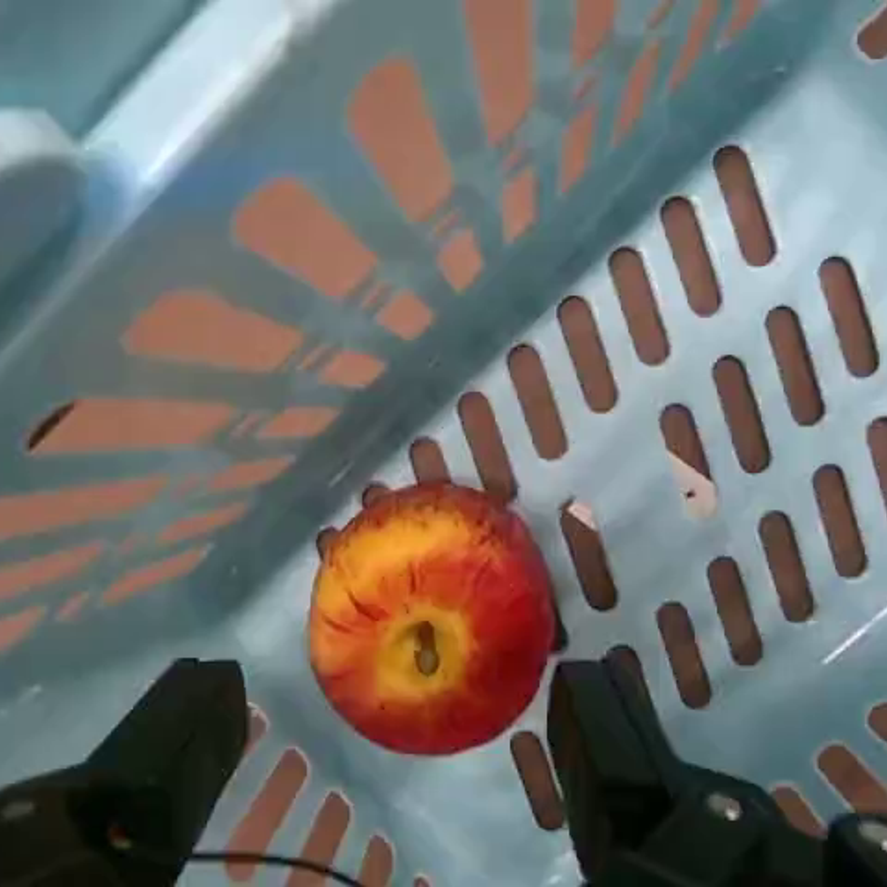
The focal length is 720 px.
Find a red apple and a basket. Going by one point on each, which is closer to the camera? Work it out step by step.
Red apple: at (433, 610), depth ≈ 17.8 cm
Basket: at (671, 272), depth ≈ 22.2 cm
Compare the depths: 17.8 < 22.2
Answer: red apple
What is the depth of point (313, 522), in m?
0.237
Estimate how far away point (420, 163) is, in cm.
11.0
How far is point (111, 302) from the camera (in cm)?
7.9
